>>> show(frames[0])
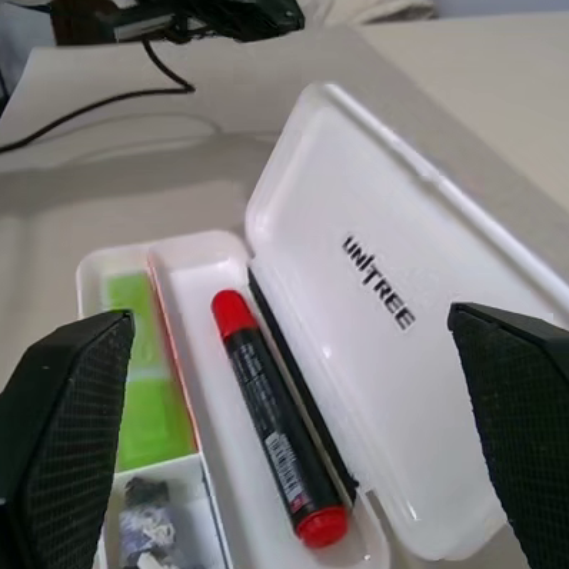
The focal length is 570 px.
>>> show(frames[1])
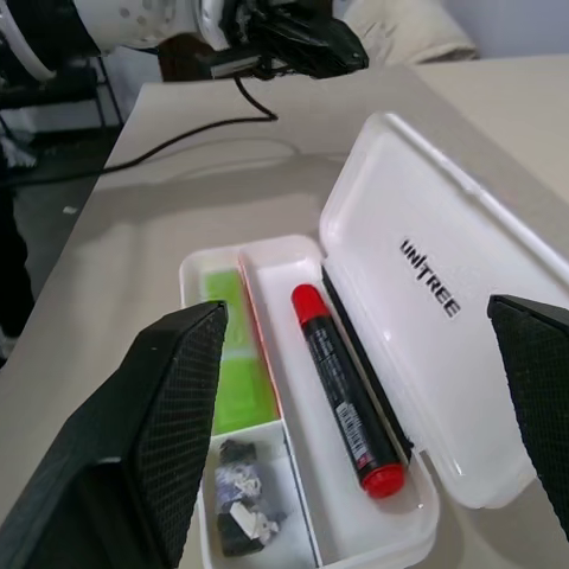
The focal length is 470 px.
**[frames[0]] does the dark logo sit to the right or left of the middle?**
Right

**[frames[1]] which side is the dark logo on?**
Right

